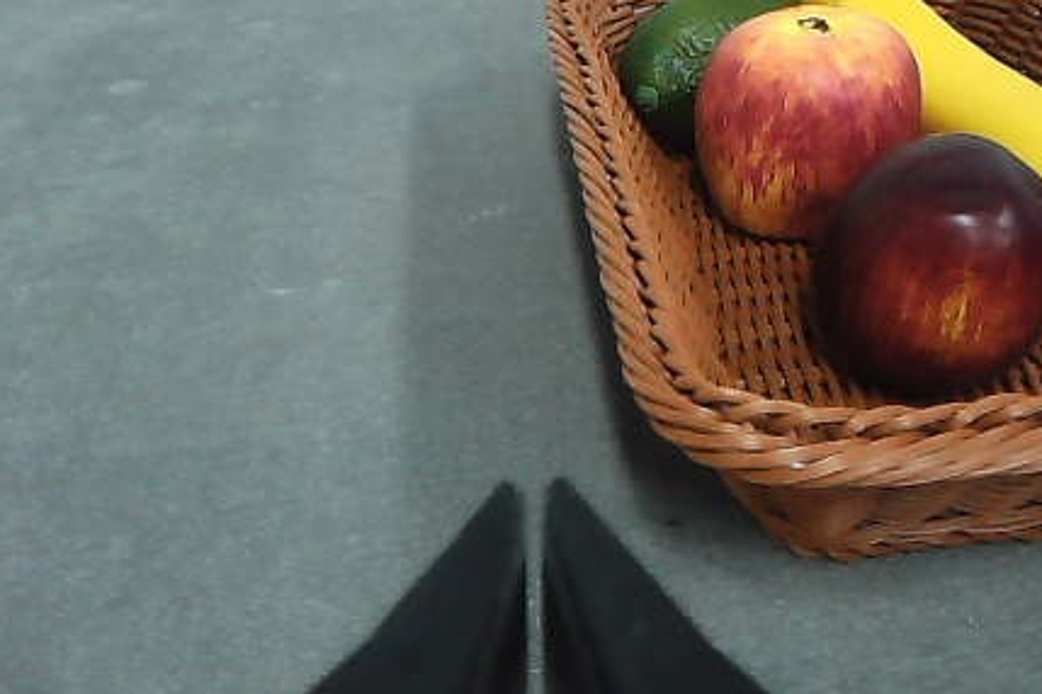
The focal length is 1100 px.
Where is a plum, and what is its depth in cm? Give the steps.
Position in the image: (936, 265)
Endpoints: (888, 389), (990, 142)
Span in the image = sqrt((990 - 888)^2 + (389 - 142)^2) = 267 px
Actual span: about 6.8 cm
Depth = focal length * actual span / span in the image = 1100 * 6.8 / 267 = 28.0 cm
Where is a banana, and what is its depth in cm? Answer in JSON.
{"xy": [931, 57], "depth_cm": 36.6}
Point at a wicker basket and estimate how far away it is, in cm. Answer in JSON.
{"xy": [712, 396], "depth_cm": 21.7}
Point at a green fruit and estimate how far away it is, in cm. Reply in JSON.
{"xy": [693, 44], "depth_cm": 38.4}
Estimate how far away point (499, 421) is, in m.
0.308
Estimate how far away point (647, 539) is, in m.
0.269
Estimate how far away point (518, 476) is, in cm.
28.9
